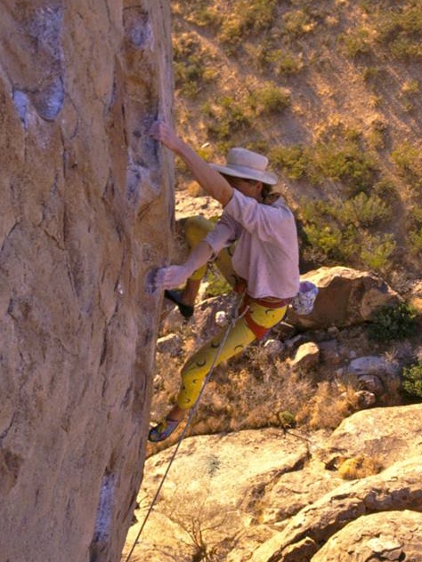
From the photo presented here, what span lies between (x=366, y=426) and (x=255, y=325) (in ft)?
16.5

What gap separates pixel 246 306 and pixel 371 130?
9137 mm

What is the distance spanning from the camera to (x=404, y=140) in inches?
535

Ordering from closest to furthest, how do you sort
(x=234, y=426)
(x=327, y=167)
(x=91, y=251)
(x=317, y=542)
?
(x=91, y=251), (x=317, y=542), (x=234, y=426), (x=327, y=167)

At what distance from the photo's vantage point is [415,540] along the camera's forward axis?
6058 mm

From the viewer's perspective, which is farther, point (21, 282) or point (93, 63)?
point (93, 63)

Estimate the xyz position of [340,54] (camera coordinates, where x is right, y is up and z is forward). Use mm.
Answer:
(2270, 3971, 14526)

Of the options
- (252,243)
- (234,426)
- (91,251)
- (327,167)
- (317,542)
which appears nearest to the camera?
(91,251)

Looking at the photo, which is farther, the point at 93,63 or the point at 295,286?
the point at 295,286

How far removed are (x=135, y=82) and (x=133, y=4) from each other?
41cm

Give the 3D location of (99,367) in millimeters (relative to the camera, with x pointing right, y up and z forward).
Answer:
(-493, -383, 3666)

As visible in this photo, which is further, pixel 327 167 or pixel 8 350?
pixel 327 167

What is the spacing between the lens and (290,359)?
11.4 m

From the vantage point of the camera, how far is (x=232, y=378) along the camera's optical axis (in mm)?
11155

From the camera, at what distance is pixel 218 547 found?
26.7 feet

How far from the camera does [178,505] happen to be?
878cm

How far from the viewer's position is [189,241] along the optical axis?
5391mm

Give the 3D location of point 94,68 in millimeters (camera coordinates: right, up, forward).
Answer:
(-487, 893, 3447)

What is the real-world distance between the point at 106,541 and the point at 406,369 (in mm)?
7673

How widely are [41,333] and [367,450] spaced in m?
7.06

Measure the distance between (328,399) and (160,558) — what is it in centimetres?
377

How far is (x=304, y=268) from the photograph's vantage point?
12.4m

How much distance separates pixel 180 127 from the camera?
14.5m
